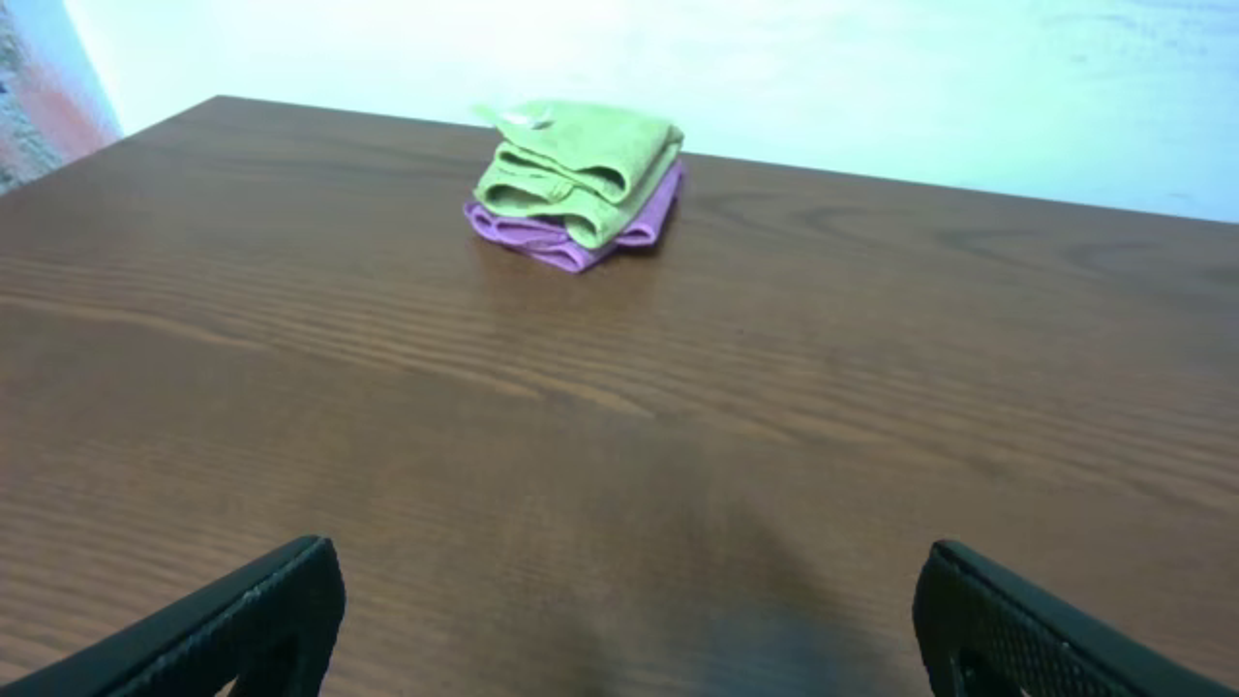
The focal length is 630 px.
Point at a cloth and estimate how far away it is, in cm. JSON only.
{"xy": [583, 161], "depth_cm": 40.9}
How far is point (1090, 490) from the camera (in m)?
0.307
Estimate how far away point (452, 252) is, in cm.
44.6
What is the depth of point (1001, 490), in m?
0.304
